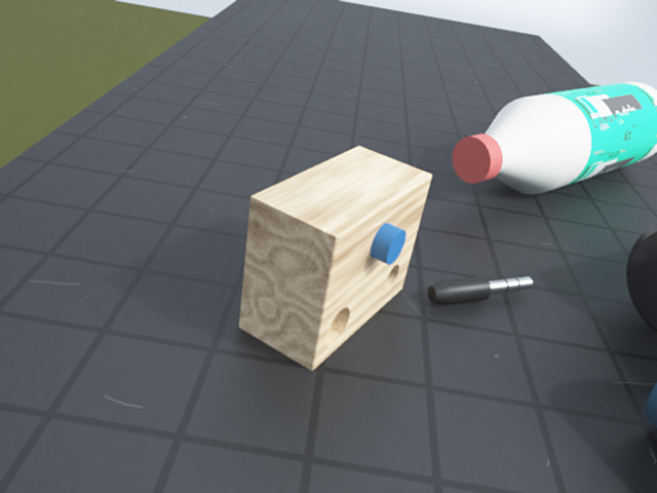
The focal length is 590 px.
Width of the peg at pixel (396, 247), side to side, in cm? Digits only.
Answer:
1.6
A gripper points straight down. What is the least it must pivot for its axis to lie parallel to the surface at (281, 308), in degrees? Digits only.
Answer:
0
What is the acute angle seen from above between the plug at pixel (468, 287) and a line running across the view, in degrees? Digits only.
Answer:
21
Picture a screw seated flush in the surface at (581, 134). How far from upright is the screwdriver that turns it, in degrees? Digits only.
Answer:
56
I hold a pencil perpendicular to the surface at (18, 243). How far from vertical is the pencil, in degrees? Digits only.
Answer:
0
